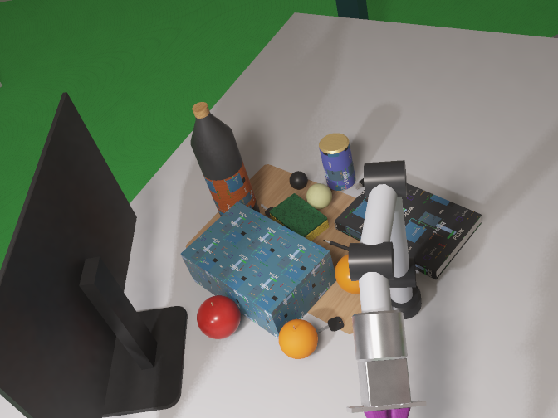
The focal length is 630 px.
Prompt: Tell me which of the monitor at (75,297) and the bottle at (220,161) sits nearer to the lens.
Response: The monitor

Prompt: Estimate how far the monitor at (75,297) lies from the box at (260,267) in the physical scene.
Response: 348 mm

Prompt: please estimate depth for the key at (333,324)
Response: 1177 mm

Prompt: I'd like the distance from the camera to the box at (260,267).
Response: 1190 mm

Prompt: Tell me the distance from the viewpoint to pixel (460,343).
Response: 1098 mm

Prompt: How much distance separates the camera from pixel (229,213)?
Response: 1306 mm

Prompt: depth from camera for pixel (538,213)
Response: 1254 mm

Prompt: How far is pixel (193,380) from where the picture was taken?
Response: 1164 mm

